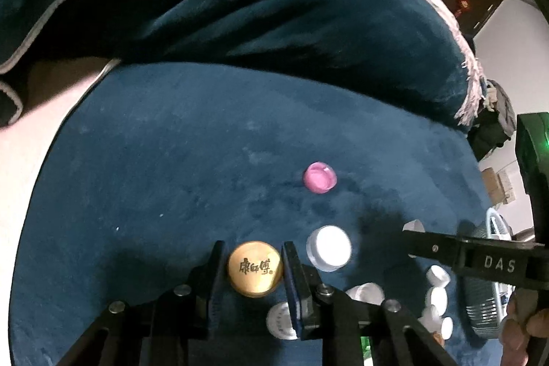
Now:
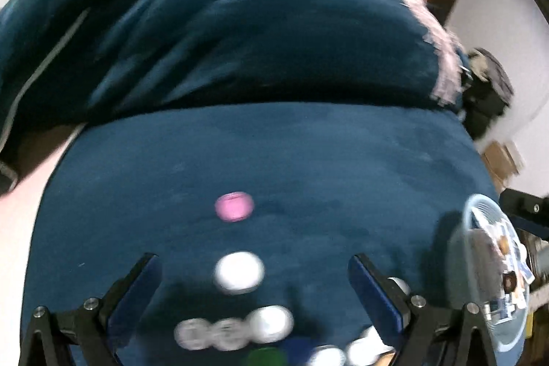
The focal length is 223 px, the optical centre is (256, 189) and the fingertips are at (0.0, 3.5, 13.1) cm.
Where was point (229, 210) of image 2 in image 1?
[315, 180]
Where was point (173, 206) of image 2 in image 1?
[249, 166]
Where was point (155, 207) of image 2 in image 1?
[228, 165]
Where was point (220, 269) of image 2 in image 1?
[314, 242]
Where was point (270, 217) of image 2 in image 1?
[350, 195]
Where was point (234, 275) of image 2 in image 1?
[328, 250]
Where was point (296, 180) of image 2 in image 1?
[364, 164]
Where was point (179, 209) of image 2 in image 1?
[257, 170]
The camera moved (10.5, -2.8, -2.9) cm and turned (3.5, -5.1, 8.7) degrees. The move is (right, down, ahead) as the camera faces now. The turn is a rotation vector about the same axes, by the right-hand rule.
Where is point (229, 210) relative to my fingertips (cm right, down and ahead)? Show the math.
In image 1: (315, 180)
Lens distortion: small
Without the rotation = (315, 180) rotated by (-3.5, 5.1, -8.7) degrees = (336, 183)
Disparity in x = 336 - 229 = 107 px
Pixels from centre = 336 - 256 = 80 px
Depth = (focal length * move right - pixels from centre * move ahead) / disparity = (223 * 10.5 - 80 * (-2.9)) / 107 = (2341.5 - (-232)) / 107 = 2573.5 / 107 = 24.1 cm
Right of the camera = (x - centre x) * depth / focal length = (229 - 256) * 24.1 / 223 = -2.9 cm
Down from the camera = (y - centre y) * depth / focal length = (210 - 189) * 24.1 / 223 = 2.3 cm
Offset = (right, down, depth) - fingertips = (-2.9, 2.3, 24.1) - (0.0, 3.5, 13.1) = (-2.9, -1.2, 11.0) cm
Between the fingers? no
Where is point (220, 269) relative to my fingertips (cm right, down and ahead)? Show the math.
In image 1: (314, 242)
Lens distortion: small
Without the rotation = (314, 242) rotated by (-3.5, 5.1, -8.7) degrees = (346, 247)
Disparity in x = 346 - 220 = 126 px
Pixels from centre = 346 - 256 = 90 px
Depth = (focal length * move right - pixels from centre * move ahead) / disparity = (223 * 10.5 - 90 * (-2.9)) / 126 = (2341.5 - (-261)) / 126 = 2602.5 / 126 = 20.7 cm
Right of the camera: about -3.5 cm
Down from the camera: about 7.7 cm
Offset = (right, down, depth) - fingertips = (-3.5, 7.7, 20.7) - (0.0, 3.5, 13.1) = (-3.5, 4.2, 7.6) cm
Between the fingers? no
